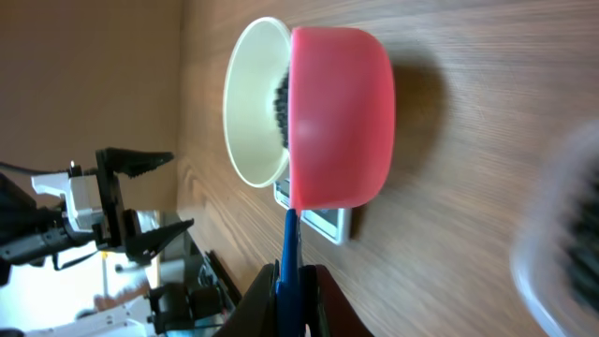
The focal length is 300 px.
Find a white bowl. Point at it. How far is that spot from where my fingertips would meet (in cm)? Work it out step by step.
Where the fingertips would meet: pixel (295, 279), depth ≈ 9.5 cm
White bowl: pixel (260, 56), depth ≈ 35.1 cm
Forward = object depth - fingertip depth = 35.1 - 9.5 = 25.6 cm
Right of the fingertips ≈ -4.1 cm
Down from the fingertips ≈ -16.4 cm
Distance = √(forward² + right² + down²) = √(25.6² + (-4.1)² + (-16.4)²) = 30.7 cm
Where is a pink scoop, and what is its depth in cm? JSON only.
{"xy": [342, 90], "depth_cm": 17.8}
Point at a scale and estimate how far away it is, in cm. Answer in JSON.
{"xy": [329, 221], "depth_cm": 34.9}
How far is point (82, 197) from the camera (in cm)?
29.9
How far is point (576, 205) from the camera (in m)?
0.142
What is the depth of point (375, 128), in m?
0.184
